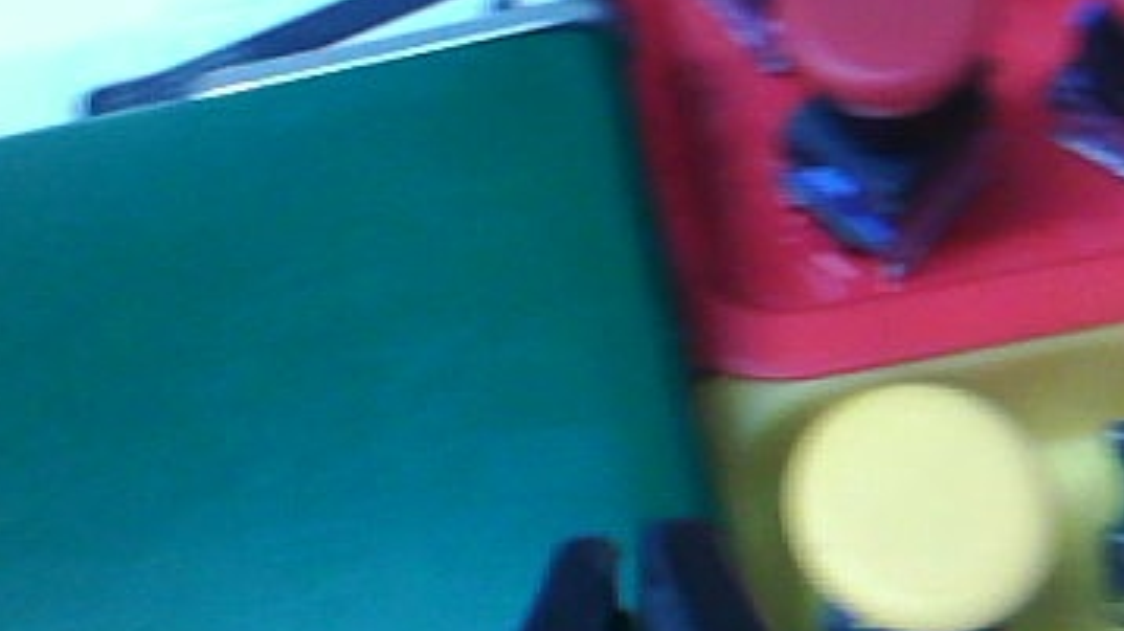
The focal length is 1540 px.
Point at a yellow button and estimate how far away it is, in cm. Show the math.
Location: (918, 510)
Edge pixels: (787, 527), (1046, 494)
Apparent size = √((1046 - 787)² + (527 - 494)²) = 261 px
Physical size ≈ 3.9 cm
Depth = focal length · physical size / apparent size = 1540 · 3.9 / 261 = 23.0 cm
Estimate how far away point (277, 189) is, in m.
0.278
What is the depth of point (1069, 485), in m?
0.306
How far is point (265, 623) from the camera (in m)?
0.245
